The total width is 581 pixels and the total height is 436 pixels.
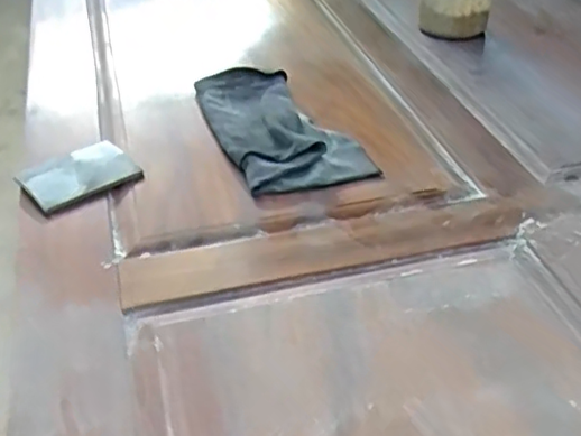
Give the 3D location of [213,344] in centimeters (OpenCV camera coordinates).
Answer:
(-5.5, 9.1, 51.5)

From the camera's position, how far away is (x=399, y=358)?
49.4 cm

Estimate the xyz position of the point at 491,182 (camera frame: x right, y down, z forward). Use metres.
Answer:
(0.190, -0.034, 0.667)

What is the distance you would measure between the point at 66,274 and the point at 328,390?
241mm

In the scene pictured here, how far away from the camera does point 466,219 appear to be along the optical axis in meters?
0.626

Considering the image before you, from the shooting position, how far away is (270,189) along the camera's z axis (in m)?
0.654

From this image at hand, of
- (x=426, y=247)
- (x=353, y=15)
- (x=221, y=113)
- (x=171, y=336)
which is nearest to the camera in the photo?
(x=171, y=336)

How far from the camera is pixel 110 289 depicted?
1.843ft

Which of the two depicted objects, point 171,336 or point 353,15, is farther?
point 353,15

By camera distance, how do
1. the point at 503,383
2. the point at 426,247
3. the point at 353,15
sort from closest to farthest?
the point at 503,383 → the point at 426,247 → the point at 353,15

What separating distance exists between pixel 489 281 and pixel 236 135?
0.986ft

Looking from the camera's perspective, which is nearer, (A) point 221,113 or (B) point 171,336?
(B) point 171,336

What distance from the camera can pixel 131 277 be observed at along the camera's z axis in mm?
575

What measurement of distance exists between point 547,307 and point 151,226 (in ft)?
1.087

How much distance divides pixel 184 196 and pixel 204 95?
0.181m

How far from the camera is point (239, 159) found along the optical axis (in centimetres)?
68.0

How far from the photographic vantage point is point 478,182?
66.8 cm

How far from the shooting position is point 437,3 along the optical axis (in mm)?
903

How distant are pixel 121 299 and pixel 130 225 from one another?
9.4 centimetres

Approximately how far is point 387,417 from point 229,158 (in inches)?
12.53

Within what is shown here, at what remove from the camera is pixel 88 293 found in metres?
0.560

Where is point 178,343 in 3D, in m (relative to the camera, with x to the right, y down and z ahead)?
(-0.080, 0.090, 0.516)

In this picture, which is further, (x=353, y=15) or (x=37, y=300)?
(x=353, y=15)
